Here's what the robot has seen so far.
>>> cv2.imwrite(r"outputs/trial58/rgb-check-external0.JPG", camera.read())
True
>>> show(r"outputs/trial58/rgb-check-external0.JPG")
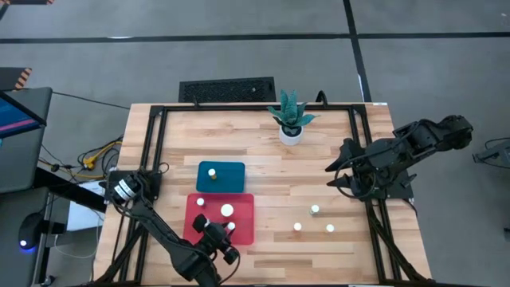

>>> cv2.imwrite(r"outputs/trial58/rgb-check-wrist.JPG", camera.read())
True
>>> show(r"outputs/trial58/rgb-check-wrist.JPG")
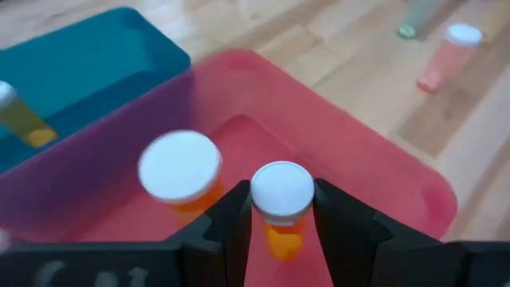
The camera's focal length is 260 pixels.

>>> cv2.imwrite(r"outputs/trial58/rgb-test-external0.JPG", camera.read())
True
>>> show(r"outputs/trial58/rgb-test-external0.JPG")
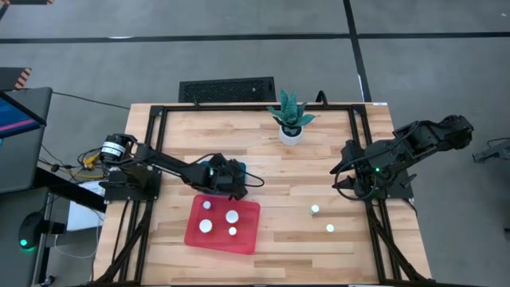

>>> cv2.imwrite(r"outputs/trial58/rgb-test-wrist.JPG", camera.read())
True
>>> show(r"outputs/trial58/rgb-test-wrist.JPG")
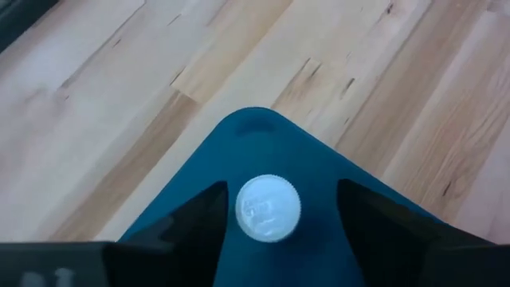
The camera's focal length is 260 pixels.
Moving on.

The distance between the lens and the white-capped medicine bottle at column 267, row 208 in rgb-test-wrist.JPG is 0.101 metres.
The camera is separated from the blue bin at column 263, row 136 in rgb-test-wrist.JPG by 0.118 metres.
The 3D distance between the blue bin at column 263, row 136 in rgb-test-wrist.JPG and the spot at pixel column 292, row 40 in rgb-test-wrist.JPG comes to 0.123 metres.
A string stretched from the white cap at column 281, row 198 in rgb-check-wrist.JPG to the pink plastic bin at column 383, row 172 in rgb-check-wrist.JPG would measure 0.111 metres.
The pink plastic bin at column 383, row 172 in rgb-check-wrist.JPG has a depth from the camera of 0.178 metres.
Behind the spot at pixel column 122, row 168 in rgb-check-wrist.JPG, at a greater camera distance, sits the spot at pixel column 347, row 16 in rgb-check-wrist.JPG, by 0.156 metres.
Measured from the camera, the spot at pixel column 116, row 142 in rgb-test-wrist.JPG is 0.200 metres away.
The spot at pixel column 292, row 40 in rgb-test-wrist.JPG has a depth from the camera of 0.208 metres.
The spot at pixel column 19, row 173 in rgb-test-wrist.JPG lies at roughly 0.206 metres from the camera.
